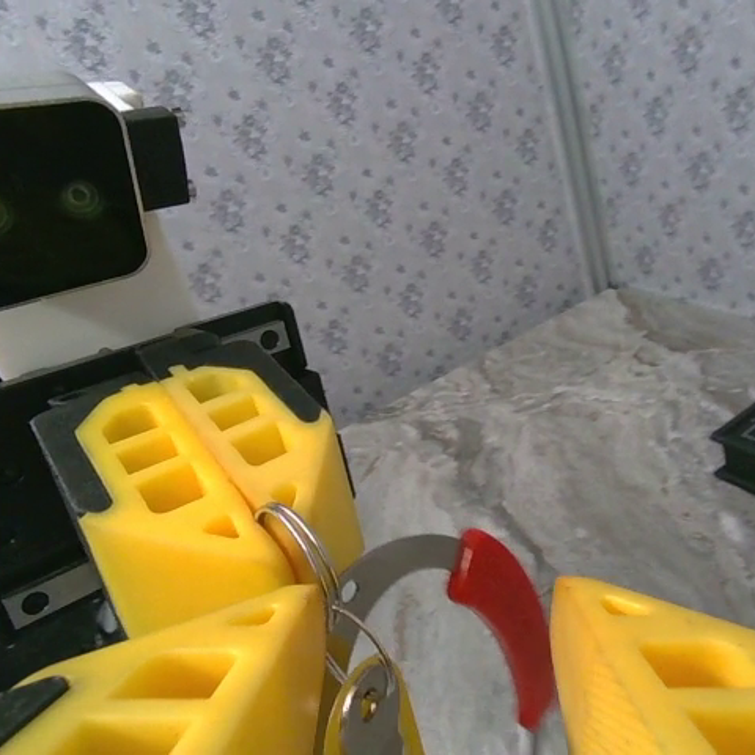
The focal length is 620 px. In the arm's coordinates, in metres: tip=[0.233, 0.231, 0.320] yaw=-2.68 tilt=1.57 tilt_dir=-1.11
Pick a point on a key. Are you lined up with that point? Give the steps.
Key: at (367, 724)
Going straight down, the gripper lands: below the picture
Offset right in the picture ~ -0.019 m
Offset up in the picture ~ 0.000 m
Picture right, in the arm's axes = (cos(yaw), sin(yaw)) = (cos(-2.68), sin(-2.68)) = (-0.895, -0.445)
Picture up, in the arm's axes = (-sin(yaw), cos(yaw)) = (0.445, -0.895)
Move = offset right * picture right + offset up * picture up = -0.019 * (-0.895, -0.445) + 0.000 * (0.445, -0.895) = (0.017, 0.008) m
Target = tip + move = (0.233, 0.231) + (0.017, 0.008) = (0.250, 0.239) m
Length of the move = sqrt(0.017**2 + 0.008**2) = 0.019 m
Lined up (within 0.02 m)? 0.019 < 0.02, so yes
